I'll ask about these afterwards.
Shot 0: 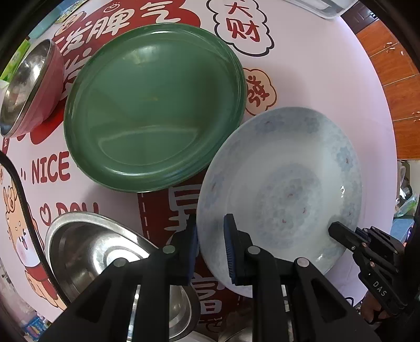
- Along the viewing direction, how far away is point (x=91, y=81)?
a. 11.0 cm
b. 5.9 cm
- a
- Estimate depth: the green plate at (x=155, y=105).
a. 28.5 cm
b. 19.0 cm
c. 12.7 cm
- c
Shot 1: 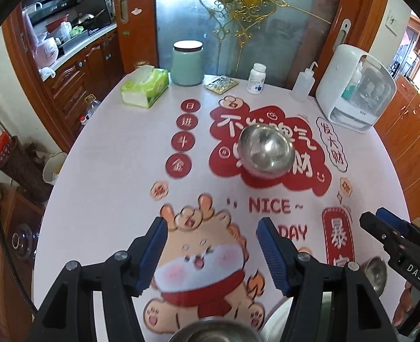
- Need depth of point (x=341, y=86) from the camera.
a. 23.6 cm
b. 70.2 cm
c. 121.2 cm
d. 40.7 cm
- d
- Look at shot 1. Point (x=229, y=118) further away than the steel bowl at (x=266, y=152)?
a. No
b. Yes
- b
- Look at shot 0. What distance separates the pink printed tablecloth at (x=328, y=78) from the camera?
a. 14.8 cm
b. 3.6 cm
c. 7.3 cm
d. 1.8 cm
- a
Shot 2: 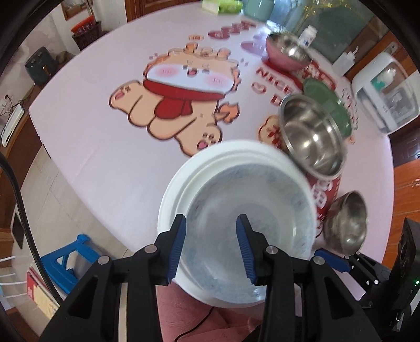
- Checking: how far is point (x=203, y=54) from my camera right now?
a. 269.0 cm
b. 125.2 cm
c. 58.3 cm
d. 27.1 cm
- d
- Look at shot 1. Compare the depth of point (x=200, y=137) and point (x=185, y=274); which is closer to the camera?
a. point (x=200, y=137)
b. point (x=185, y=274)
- b
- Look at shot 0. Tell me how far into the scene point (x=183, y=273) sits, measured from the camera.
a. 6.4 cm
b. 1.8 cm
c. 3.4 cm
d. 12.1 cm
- a
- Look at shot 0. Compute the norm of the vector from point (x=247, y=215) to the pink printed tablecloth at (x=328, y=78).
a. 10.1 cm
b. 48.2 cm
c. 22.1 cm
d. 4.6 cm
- c
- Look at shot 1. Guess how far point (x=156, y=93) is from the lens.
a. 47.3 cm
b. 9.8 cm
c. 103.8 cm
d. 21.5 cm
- a
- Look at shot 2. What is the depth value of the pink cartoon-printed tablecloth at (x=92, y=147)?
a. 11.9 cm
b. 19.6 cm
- b
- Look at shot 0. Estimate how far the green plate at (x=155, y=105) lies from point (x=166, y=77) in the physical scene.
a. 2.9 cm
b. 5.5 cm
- a
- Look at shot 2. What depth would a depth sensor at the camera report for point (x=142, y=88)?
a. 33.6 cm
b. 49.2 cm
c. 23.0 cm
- c
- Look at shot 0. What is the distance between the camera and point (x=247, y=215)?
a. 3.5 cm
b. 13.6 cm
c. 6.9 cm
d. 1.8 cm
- b
